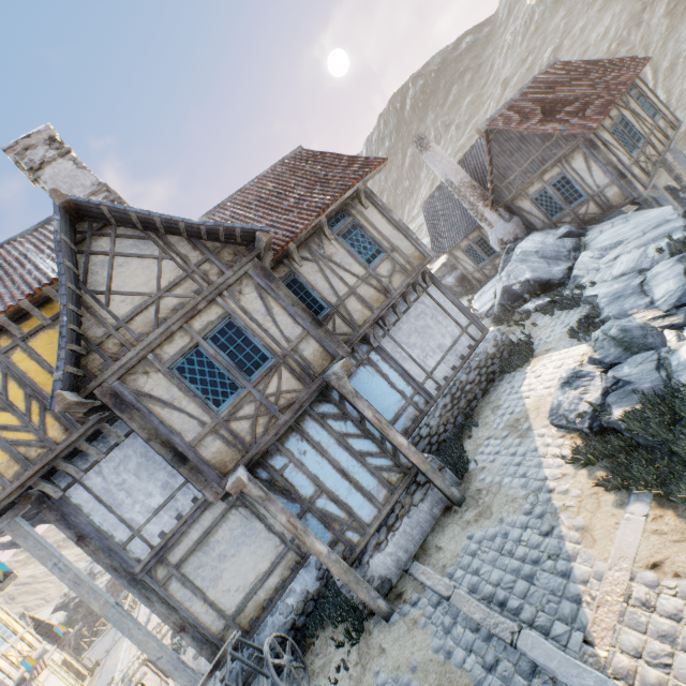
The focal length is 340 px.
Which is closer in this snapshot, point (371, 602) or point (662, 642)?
point (662, 642)

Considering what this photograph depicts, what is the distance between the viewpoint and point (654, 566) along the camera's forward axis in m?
4.04

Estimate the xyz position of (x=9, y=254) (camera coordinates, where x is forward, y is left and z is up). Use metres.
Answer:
(9.32, 9.07, 2.40)

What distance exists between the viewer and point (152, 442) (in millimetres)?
6406

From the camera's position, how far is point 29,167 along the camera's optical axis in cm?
968

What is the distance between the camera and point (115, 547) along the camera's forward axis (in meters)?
7.62

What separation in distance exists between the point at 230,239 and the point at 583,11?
7656 cm

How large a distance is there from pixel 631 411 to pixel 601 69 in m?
17.6

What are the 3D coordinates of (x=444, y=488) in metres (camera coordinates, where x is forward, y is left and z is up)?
(7.39, -2.18, -3.13)

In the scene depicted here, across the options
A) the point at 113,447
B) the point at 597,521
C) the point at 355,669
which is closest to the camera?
the point at 597,521

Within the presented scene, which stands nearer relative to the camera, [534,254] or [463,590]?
[463,590]

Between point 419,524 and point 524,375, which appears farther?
point 524,375

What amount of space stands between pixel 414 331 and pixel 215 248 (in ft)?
19.5

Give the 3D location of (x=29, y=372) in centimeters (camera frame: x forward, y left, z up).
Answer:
(750, 686, -64)

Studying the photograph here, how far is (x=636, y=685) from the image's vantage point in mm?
3436

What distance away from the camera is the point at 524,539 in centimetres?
562

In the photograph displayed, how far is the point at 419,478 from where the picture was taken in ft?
25.6

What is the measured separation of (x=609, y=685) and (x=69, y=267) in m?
9.57

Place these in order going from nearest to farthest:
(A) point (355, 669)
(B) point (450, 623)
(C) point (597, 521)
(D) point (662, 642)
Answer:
(D) point (662, 642)
(C) point (597, 521)
(B) point (450, 623)
(A) point (355, 669)

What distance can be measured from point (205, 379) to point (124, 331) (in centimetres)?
178

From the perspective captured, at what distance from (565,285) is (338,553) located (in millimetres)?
10500

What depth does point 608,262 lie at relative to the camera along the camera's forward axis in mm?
10086

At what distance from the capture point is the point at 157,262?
711 centimetres
